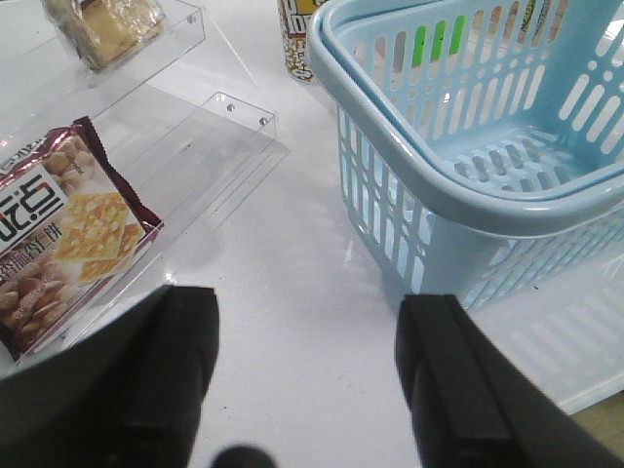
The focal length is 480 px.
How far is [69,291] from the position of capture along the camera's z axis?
368mm

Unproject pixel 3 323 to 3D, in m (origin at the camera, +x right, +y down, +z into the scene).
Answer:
(-0.214, 0.077, 0.333)

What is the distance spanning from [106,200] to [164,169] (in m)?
0.132

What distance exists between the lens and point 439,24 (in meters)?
0.396

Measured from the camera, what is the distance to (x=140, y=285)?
414 mm

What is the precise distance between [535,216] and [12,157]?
339mm

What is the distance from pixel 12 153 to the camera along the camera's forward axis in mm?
343

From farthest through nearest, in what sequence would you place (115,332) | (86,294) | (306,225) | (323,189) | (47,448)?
(323,189) → (306,225) → (86,294) → (115,332) → (47,448)

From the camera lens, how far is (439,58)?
41.7 cm

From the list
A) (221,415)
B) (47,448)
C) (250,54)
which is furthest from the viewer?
(250,54)

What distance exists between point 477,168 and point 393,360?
22.6cm

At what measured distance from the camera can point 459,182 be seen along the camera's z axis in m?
0.235

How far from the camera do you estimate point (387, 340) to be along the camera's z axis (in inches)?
15.03

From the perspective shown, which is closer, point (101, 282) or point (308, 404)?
point (308, 404)

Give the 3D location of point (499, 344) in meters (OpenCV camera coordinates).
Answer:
(0.147, 0.104, 0.380)

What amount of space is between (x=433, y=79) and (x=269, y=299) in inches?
9.49

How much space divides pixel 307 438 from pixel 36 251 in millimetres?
231

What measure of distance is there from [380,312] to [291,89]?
31.7cm

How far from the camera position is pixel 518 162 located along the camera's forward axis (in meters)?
0.496

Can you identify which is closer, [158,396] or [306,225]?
[158,396]

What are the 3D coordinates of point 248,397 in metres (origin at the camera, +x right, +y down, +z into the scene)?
(-0.048, 0.136, 0.354)

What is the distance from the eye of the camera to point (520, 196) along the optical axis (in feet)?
0.756

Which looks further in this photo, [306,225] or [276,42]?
[276,42]
